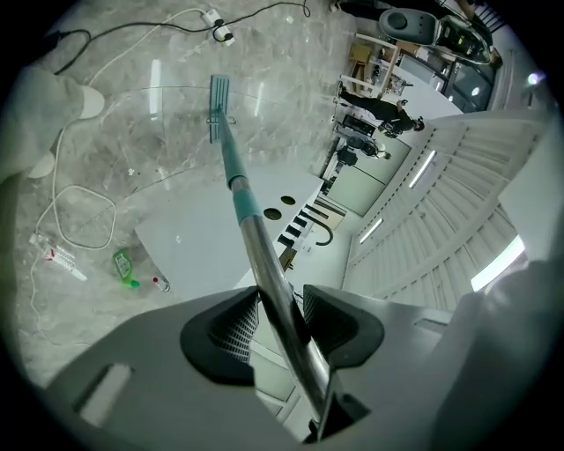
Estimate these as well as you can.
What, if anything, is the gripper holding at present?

The gripper is holding the metallic pole of a cleaning tool with a teal head.

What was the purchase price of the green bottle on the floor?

The photo cannot show its price.

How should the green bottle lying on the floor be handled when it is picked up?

Gently, keeping it upright to avoid spills.

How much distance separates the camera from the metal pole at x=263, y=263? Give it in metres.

Around 0.099 m.

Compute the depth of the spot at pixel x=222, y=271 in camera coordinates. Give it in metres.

Around 0.458 m.

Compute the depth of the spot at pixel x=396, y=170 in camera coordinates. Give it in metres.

Around 3.853 m.

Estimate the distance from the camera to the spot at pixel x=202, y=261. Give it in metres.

Around 0.458 m.

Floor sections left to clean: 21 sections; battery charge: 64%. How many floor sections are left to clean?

There are 21 floor sections left to clean.

